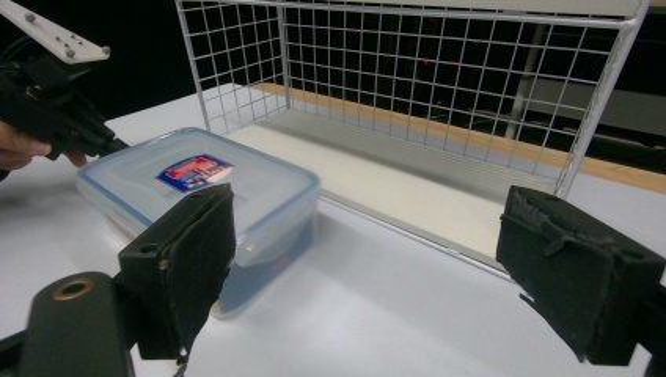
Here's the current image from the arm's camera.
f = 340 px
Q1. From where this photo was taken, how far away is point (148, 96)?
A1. Roughly 76.2 centimeters from the viewpoint.

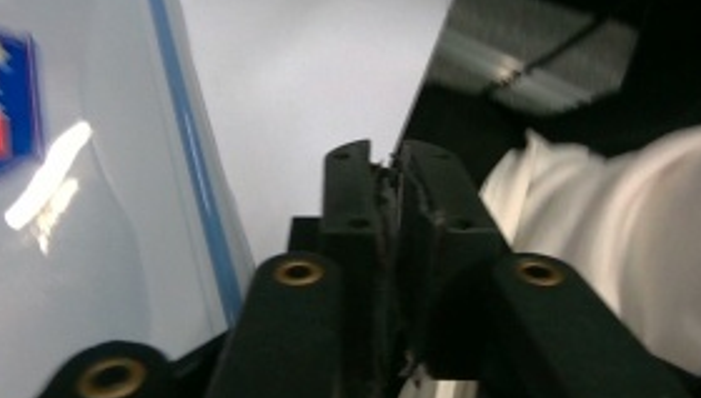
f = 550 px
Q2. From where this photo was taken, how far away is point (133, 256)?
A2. Roughly 18.3 centimeters from the viewpoint.

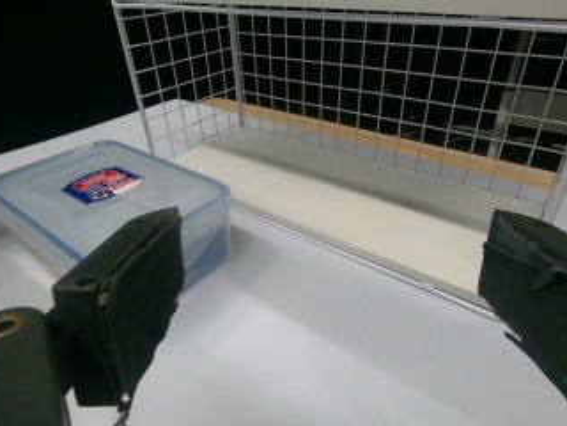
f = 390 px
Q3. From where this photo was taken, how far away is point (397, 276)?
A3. Roughly 30.4 centimeters from the viewpoint.

